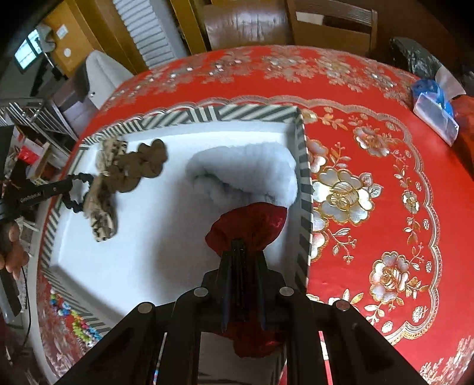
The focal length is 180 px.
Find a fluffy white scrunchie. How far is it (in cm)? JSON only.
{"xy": [246, 171], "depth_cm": 12.3}
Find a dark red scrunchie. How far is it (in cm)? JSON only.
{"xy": [251, 219], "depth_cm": 12.6}
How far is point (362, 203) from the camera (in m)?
0.138
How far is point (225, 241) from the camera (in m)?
0.129
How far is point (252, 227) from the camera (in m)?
0.125
